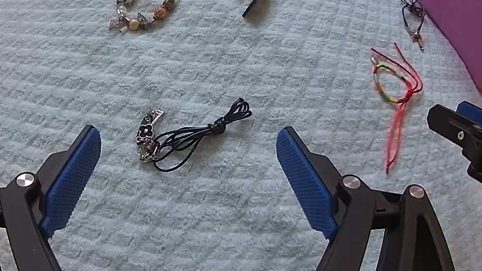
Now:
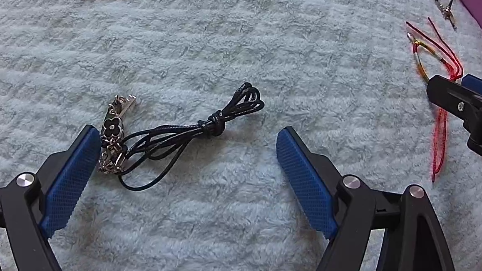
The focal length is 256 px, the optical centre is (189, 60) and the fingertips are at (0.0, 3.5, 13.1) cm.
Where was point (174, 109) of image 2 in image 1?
[190, 117]
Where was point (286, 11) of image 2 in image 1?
[271, 45]
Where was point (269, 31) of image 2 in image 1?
[257, 61]
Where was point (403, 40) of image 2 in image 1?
[366, 63]
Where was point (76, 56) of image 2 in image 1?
[115, 78]
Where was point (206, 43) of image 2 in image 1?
[212, 70]
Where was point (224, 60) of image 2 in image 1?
[225, 82]
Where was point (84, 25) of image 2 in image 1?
[118, 54]
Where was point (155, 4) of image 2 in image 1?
[173, 39]
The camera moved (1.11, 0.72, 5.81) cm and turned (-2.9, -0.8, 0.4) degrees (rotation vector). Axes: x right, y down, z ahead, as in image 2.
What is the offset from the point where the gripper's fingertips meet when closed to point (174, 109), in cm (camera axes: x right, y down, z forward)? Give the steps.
Same point in image 1: (190, 117)
Lens distortion: small
Corrected for the turn = (190, 117) rotated by (2.9, 0.8, -0.4) degrees = (194, 104)
Parallax in x = 194 - 174 = 20 px
Pixels from centre = 194 - 189 = 5 px
Depth = (focal length * move right - pixels from centre * move ahead) / parallax = (256 * 1.11 - 5 * 5.81) / 20 = (284.16 - 29.05) / 20 = 255.11 / 20 = 12.8 cm
Right of the camera = (x - centre x) * depth / focal length = (174 - 189) * 12.8 / 256 = -0.8 cm
Down from the camera = (y - centre y) * depth / focal length = (109 - 60) * 12.8 / 256 = 2.5 cm
From the fingertips = (right, down, depth) - fingertips = (-0.8, 2.5, 12.8) - (0.0, 3.5, 13.1) = (-0.8, -1.0, -0.3) cm
Between the fingers? yes
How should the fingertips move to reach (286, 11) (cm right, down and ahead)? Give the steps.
Same point in image 1: (271, 45)
Lens distortion: too large to triangulate
Estimated depth ≈ 15.5 cm
Right of the camera ≈ 6.3 cm
Down from the camera ≈ -3.2 cm
From the fingertips = (right, down, depth) - fingertips = (6.3, -3.2, 15.5) - (0.0, 3.5, 13.1) = (6.3, -6.7, 2.4) cm
Between the fingers? no
